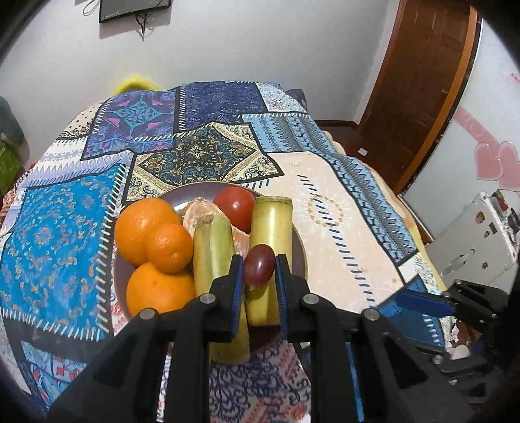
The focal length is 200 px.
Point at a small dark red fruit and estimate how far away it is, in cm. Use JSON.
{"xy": [259, 270], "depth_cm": 11.8}
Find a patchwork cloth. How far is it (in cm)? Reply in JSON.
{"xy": [328, 202], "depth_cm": 27.1}
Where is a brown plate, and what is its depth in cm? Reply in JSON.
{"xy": [300, 247], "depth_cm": 19.4}
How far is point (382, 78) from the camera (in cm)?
136.1
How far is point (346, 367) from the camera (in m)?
0.042
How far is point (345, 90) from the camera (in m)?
1.529
